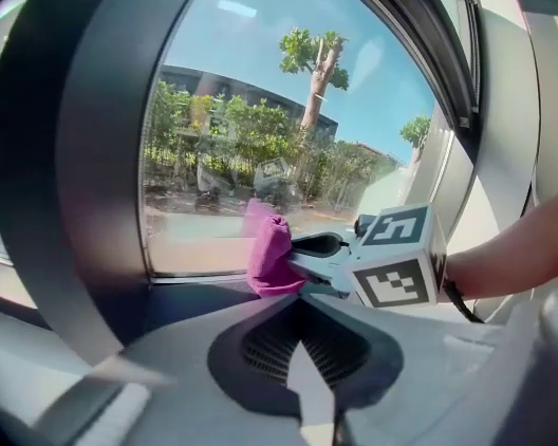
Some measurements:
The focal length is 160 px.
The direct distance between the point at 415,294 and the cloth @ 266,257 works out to 16.0cm.
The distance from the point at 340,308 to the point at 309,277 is 10.5cm.
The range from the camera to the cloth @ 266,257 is 19.9cm.
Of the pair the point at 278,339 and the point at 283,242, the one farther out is the point at 283,242.
